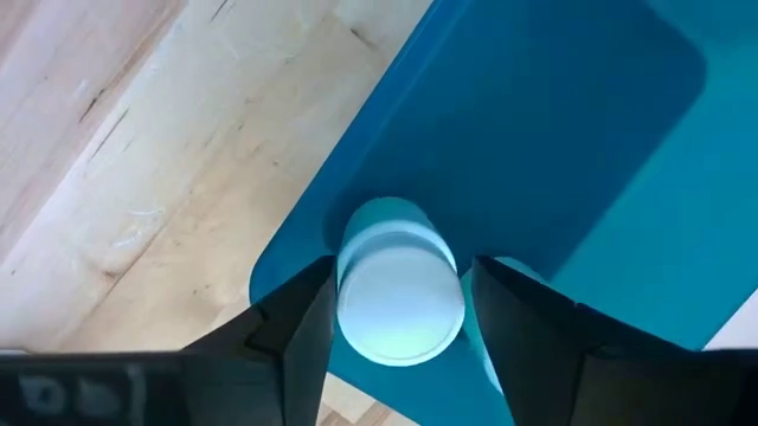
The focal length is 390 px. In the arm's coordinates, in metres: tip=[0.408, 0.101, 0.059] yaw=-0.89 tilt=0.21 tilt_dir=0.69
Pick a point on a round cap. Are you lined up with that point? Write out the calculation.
Round cap: pixel (400, 305)
Where the gripper would land: (414, 274)
Error right in the image ≈ -0.005 m
Error up in the image ≈ -0.004 m
Image right, in the arm's axes = (cos(yaw), sin(yaw)) = (cos(-0.89), sin(-0.89)) = (0.629, -0.777)
Image up, in the arm's axes = (-sin(yaw), cos(yaw)) = (0.777, 0.629)
Move = error right * image right + error up * image up = -0.005 * (0.629, -0.777) + (-0.004) * (0.777, 0.629) = (-0.006, 0.001) m
New position = tip + move = (0.408, 0.101) + (-0.006, 0.001) = (0.402, 0.102) m
Distance to move = sqrt((-0.006)^2 + 0.001^2) = 0.006 m
Lined up (within 0.02 m)? 0.006 < 0.02, so yes
